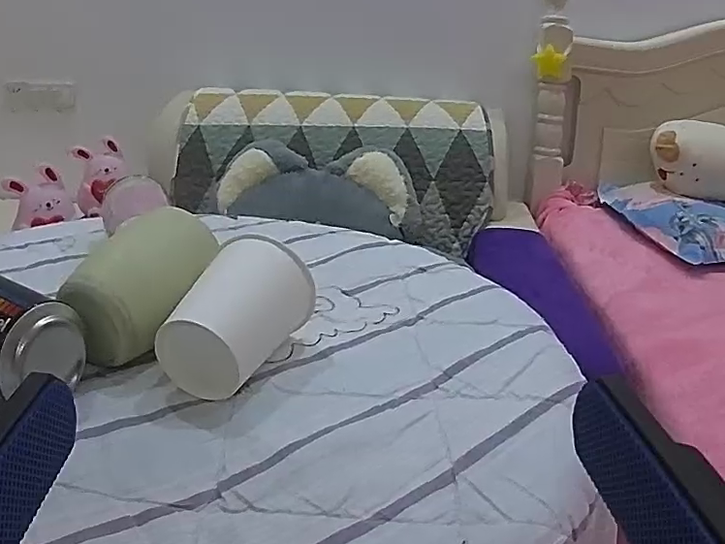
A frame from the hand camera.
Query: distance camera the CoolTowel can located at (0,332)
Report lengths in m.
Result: 0.263
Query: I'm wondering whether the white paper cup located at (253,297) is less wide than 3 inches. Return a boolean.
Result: true
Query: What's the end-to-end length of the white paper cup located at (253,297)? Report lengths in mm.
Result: 102
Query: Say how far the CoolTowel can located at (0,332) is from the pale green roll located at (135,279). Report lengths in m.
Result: 0.092
